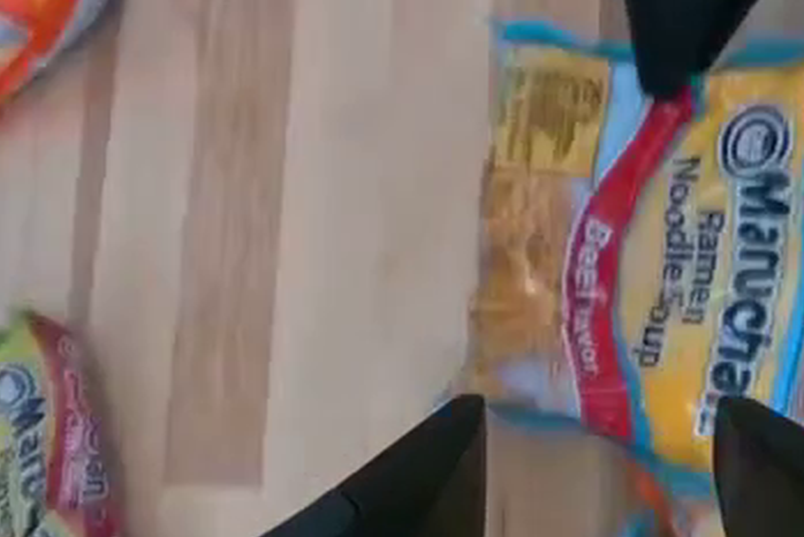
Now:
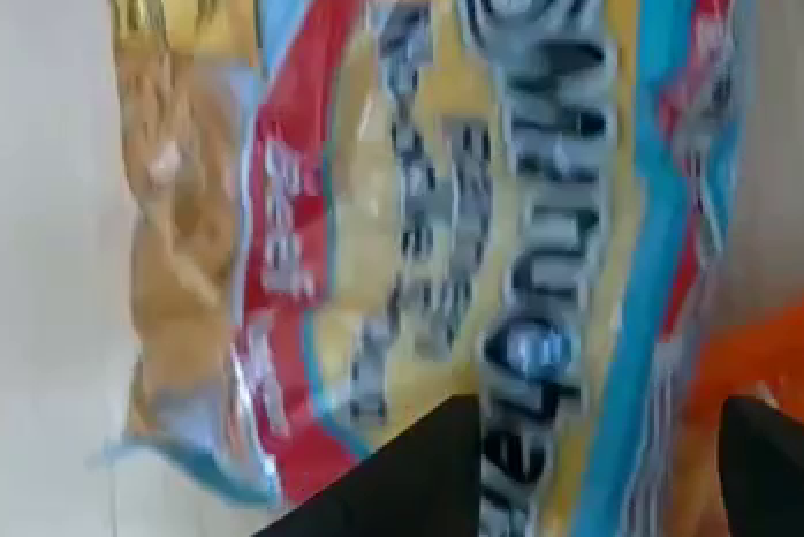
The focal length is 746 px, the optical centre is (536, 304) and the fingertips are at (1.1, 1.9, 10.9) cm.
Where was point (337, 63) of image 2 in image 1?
[644, 183]
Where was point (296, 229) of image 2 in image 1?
[596, 266]
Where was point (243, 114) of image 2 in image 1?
[576, 205]
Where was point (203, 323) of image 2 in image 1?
[529, 317]
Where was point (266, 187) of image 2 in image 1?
[582, 243]
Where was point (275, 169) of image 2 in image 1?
[591, 233]
